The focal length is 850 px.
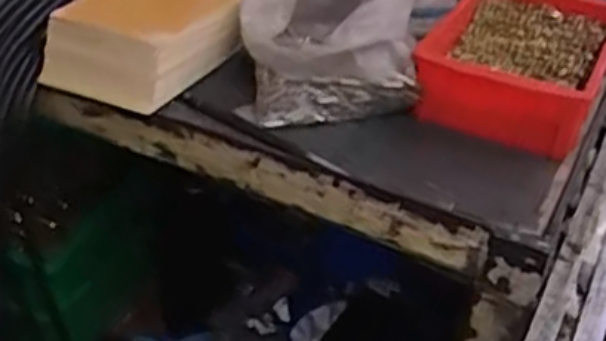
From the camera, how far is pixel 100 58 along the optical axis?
24.28 inches

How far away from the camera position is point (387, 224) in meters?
0.579

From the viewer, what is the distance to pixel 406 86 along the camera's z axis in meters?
0.633

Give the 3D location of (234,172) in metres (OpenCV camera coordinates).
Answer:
(-0.049, 0.002, 0.613)

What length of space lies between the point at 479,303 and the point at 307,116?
0.187 meters

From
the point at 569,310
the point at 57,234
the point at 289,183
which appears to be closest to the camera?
the point at 569,310

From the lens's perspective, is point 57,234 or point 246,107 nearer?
point 246,107

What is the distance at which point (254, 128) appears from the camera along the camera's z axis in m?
0.622

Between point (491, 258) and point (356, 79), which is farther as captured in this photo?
point (356, 79)

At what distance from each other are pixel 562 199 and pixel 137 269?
509mm

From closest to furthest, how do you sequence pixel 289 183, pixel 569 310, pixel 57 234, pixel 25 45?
1. pixel 569 310
2. pixel 289 183
3. pixel 25 45
4. pixel 57 234

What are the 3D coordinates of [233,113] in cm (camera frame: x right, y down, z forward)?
(-5.2, -4.3, 63.8)

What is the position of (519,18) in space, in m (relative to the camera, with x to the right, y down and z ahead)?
(0.182, -0.128, 0.720)

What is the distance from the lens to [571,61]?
69.2cm

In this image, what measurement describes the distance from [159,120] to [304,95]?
4.27 inches

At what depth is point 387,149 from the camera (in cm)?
63.0

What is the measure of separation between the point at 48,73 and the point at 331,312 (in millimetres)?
433

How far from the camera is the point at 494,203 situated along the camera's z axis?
1.898 ft

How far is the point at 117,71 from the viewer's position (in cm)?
61.6

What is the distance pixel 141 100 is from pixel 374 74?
171 millimetres

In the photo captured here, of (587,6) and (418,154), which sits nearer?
(418,154)

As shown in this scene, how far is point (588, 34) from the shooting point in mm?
713

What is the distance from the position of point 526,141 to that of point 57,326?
43.5cm
